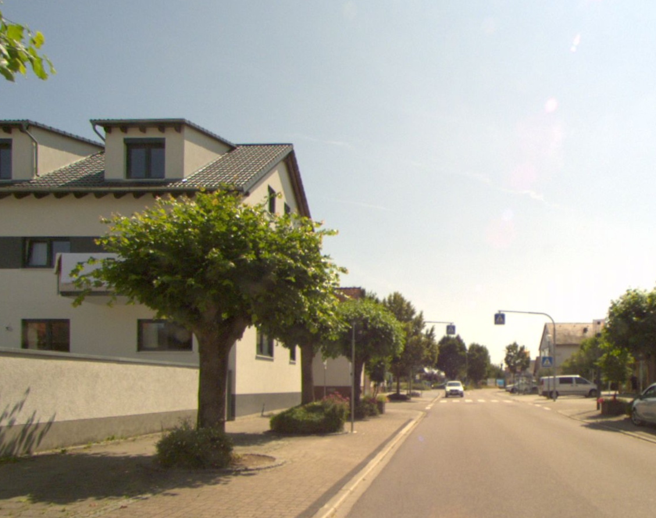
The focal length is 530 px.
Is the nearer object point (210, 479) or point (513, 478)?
point (513, 478)

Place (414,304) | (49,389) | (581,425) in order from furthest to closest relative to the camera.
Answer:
1. (414,304)
2. (581,425)
3. (49,389)

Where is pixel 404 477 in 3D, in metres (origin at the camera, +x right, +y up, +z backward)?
(1.29, -3.68, -8.47)

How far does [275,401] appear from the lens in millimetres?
21892

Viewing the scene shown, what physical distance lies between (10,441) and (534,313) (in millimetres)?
32912

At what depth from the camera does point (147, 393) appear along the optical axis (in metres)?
13.5

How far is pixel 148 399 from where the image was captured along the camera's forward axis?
13509 millimetres

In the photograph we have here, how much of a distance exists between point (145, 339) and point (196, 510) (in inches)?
555

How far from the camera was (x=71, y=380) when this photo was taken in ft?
36.7

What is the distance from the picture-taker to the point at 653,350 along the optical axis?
55.8 ft

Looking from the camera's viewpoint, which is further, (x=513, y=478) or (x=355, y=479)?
(x=355, y=479)

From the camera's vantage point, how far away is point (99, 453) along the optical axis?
36.5ft

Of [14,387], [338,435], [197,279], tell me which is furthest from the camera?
[338,435]

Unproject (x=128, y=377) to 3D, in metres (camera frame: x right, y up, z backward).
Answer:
(-4.34, -2.75, -12.87)

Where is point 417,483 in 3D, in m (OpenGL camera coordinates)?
(1.42, -3.56, -7.96)

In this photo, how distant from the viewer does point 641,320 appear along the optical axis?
55.3 ft

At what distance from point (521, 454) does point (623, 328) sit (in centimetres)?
1021

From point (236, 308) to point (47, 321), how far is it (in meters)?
13.6

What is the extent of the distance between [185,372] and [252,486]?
26.0 ft

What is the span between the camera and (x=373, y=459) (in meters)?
10.6

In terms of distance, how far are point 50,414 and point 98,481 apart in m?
2.76

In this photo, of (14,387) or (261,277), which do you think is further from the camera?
(14,387)

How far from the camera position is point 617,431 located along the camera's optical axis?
46.8 feet
